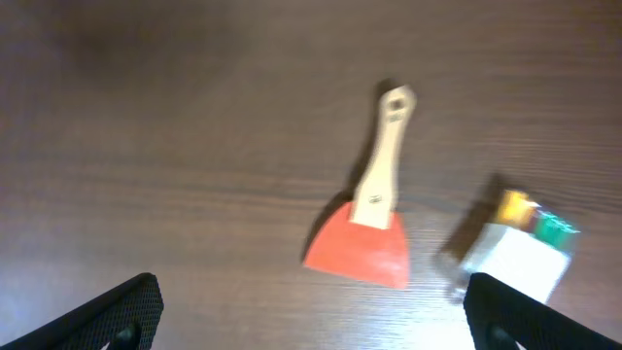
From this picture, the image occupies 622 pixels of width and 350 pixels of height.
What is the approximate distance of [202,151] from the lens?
0.997 feet

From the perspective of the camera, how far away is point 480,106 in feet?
1.00

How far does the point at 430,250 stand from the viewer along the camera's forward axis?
302mm

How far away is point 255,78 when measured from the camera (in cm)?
30.5

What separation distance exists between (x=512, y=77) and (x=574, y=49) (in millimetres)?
67

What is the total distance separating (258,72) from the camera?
0.30 meters

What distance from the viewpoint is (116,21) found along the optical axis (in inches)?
12.06

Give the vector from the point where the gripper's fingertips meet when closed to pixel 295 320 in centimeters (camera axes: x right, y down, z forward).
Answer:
(-1.2, 10.5, 20.7)

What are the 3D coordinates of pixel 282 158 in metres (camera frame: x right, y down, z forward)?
(-0.025, -0.015, 0.303)

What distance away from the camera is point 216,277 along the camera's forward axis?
0.30 metres

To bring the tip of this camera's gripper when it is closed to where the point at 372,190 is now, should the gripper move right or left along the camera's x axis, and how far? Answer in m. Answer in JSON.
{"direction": "right", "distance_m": 0.059}

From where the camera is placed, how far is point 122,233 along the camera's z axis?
30.3 centimetres

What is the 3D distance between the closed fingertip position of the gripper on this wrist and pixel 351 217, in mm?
197

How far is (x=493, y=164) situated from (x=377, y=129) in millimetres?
117

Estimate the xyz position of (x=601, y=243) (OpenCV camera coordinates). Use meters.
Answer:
(0.283, 0.067, 0.302)

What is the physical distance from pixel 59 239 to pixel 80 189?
53 millimetres

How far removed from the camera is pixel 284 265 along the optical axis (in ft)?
0.99

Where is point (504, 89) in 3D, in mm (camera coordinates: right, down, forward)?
(191, -82, 304)

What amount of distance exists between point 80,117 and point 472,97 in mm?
382

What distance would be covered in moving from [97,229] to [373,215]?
0.867 ft

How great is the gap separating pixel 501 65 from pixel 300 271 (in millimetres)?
278

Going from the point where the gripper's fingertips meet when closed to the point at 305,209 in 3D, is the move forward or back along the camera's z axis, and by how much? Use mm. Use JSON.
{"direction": "forward", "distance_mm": 208}
